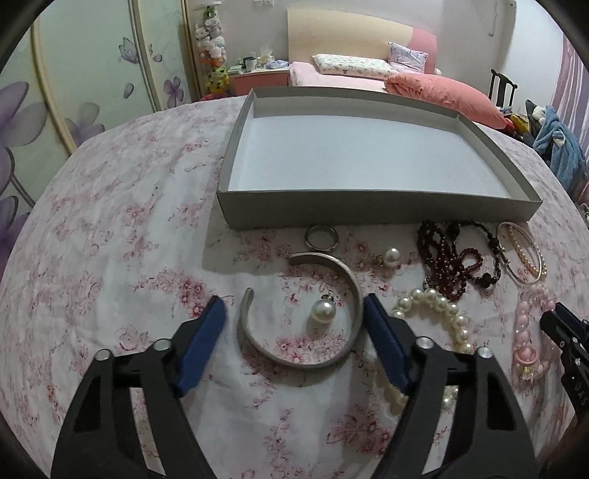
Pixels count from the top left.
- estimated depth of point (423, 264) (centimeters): 13.2
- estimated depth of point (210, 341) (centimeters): 8.9
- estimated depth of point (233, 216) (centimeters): 13.8
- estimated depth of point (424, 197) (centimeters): 12.7
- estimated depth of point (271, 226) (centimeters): 14.7
